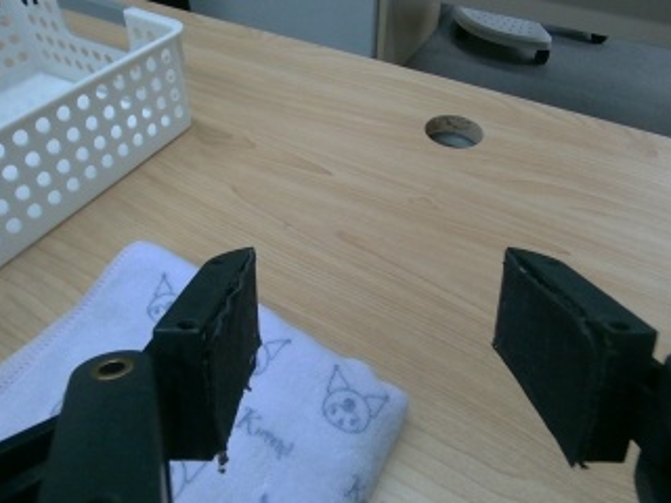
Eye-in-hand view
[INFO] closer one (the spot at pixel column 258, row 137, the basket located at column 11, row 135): the basket located at column 11, row 135
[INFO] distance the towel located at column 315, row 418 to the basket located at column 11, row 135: 22.8 centimetres
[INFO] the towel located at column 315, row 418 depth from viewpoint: 19.3 centimetres
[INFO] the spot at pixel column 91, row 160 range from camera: 30.8 centimetres
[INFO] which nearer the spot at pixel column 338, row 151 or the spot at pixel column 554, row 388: the spot at pixel column 554, row 388
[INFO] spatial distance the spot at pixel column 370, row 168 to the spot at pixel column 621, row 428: 29.8 centimetres
